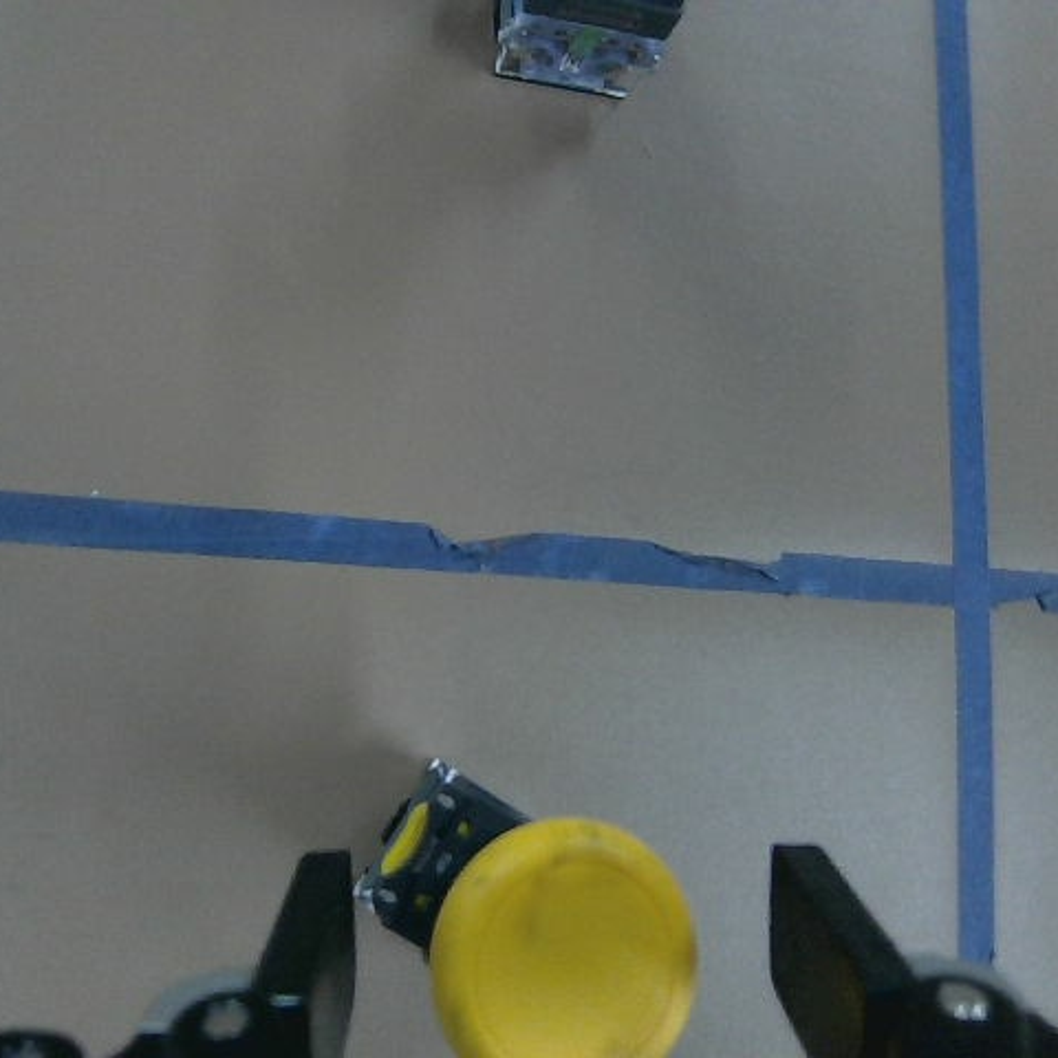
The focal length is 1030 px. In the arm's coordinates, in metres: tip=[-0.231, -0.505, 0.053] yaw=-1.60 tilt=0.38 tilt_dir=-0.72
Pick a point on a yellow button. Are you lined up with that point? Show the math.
Yellow button: pixel (563, 953)
Spot straight below the gripper: (558, 898)
Offset right in the picture ≈ -0.006 m
Offset up in the picture ≈ -0.003 m
Picture right, in the arm's axes = (cos(yaw), sin(yaw)) = (cos(-1.60), sin(-1.60)) = (-0.029, -1.000)
Picture up, in the arm's axes = (-sin(yaw), cos(yaw)) = (1.000, -0.029)
Move = offset right × picture right + offset up × picture up = -0.006 × (-0.029, -1.000) + (-0.003) × (1.000, -0.029) = (-0.003, 0.006) m
New position = tip + move = (-0.231, -0.505) + (-0.003, 0.006) = (-0.234, -0.499) m
Length of the move = √((-0.003)² + 0.006²) = 0.007 m
Lined up (within 0.02 m)? 0.007 < 0.02, so yes
